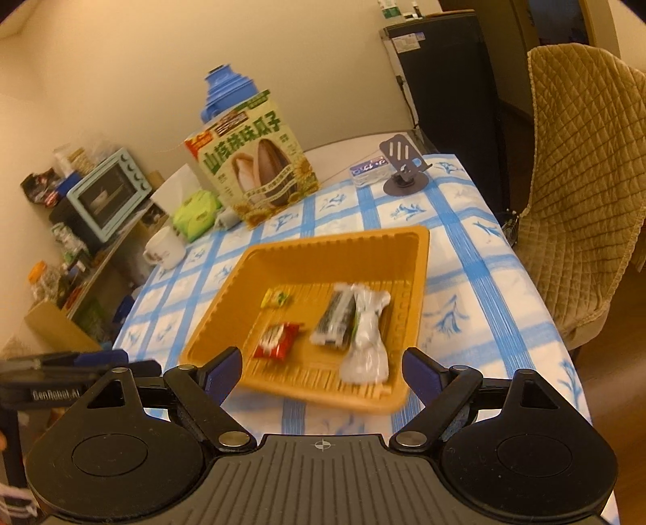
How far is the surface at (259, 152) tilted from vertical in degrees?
0
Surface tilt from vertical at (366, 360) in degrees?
82
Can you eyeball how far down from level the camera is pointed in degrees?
36
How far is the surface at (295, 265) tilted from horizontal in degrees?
75
